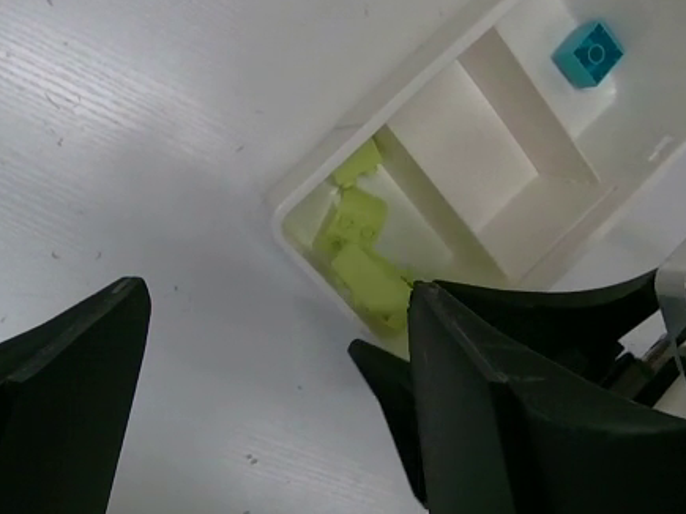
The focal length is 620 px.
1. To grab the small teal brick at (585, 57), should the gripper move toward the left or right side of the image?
right
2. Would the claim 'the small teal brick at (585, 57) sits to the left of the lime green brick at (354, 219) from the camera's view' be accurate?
no
